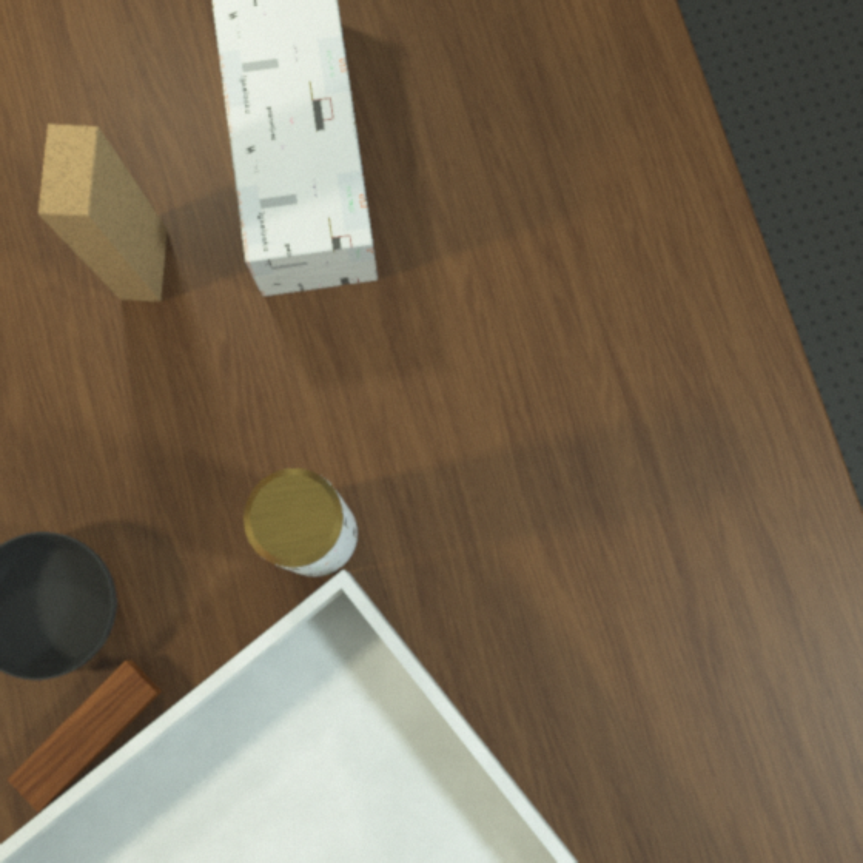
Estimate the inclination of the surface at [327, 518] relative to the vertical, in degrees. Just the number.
87
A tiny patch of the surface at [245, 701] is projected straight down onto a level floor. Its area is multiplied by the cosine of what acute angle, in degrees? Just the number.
0
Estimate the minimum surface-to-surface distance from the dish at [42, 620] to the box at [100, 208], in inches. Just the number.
6
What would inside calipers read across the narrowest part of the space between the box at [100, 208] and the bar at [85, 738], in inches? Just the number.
9
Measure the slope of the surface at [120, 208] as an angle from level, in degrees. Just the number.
90
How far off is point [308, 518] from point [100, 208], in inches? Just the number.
8
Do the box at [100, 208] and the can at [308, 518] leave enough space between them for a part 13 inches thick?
No.
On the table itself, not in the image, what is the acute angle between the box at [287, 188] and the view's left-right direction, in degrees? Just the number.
82
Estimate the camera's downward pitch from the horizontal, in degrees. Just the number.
81
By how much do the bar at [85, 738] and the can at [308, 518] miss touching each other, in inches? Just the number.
4
